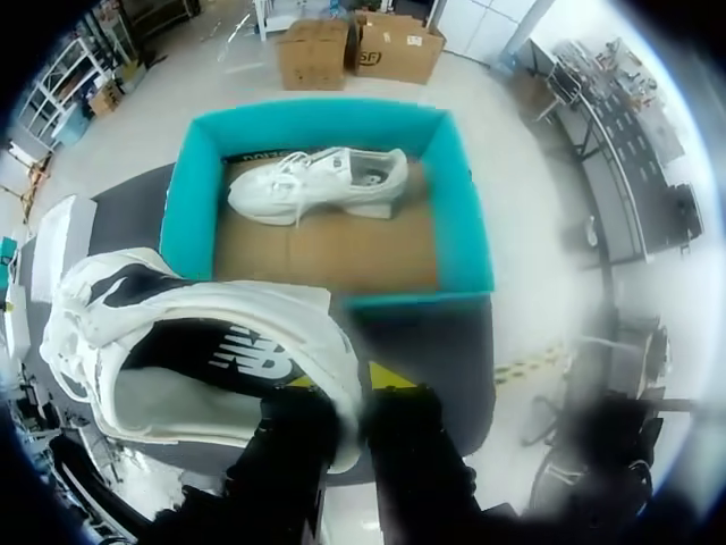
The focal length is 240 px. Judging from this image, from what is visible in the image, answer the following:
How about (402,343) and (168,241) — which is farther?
(402,343)

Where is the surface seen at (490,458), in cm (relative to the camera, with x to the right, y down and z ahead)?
(95.1, 128.5, 111.2)

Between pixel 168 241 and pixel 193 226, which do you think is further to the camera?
pixel 193 226

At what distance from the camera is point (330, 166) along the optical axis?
0.966 feet

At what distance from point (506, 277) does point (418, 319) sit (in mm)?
1205

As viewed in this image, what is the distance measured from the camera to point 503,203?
4.402 ft

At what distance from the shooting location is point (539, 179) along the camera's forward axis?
1.436m

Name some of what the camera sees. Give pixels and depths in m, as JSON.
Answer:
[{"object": "teal shoebox", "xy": [187, 216], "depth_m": 0.274}]

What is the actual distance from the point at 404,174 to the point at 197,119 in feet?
1.079

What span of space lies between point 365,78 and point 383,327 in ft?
6.096

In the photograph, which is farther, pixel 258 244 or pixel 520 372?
pixel 520 372

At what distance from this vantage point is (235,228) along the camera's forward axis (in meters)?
0.375

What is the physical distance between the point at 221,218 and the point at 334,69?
1464 millimetres

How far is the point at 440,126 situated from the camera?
0.319 meters

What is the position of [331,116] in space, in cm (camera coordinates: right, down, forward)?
(-3.6, -24.4, 30.8)

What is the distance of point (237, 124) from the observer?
28.9 centimetres

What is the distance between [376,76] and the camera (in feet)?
4.491

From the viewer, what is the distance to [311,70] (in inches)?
44.51
